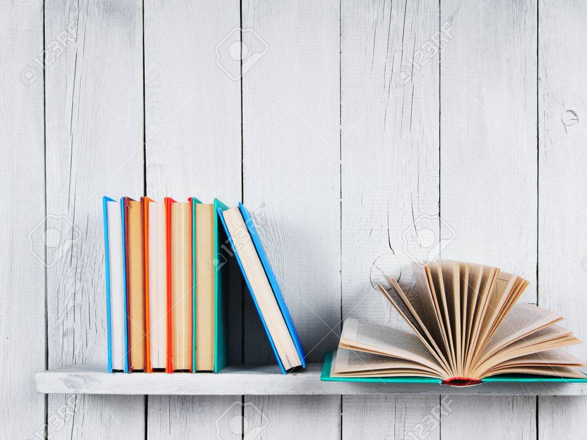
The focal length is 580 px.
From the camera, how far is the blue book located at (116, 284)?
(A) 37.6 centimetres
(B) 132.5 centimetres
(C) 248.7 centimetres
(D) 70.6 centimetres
D
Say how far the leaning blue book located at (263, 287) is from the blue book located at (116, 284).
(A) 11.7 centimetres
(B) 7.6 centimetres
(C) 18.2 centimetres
C
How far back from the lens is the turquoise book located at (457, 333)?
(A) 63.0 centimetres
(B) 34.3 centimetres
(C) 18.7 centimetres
A
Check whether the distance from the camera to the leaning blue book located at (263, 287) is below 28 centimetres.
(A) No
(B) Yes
A
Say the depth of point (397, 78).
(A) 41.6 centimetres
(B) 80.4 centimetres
B
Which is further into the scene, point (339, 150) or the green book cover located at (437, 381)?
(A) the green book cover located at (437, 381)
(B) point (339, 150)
B
